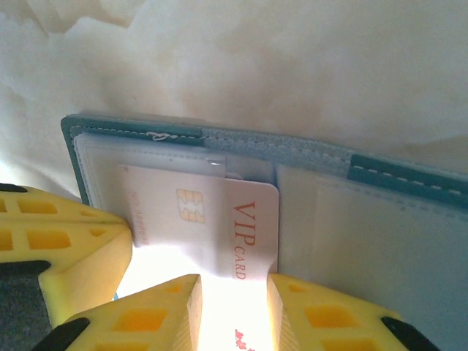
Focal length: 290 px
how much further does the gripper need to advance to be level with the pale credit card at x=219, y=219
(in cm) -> 0.7
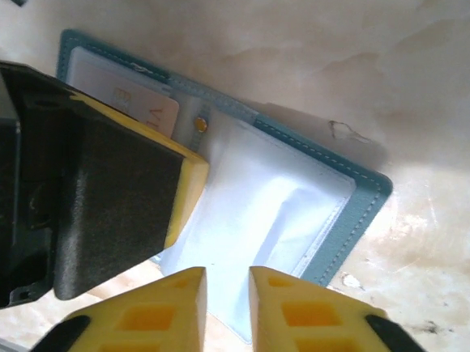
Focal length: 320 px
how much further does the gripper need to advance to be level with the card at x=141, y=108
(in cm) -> 7.4
